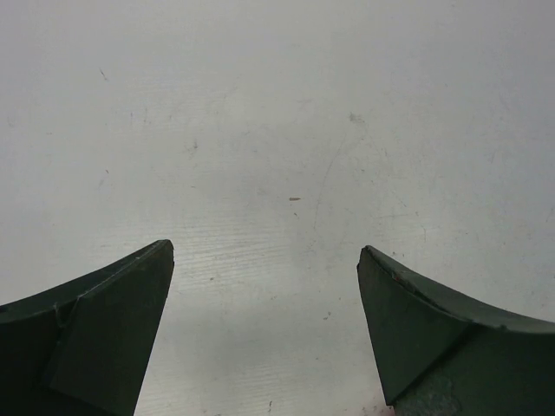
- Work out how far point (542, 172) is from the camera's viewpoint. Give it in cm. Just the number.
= 43.5
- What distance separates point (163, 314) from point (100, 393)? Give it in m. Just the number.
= 0.259
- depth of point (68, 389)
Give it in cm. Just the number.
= 7.7
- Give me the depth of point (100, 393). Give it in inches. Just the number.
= 3.5
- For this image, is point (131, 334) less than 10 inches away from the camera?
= Yes.
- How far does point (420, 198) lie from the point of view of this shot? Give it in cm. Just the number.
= 40.2
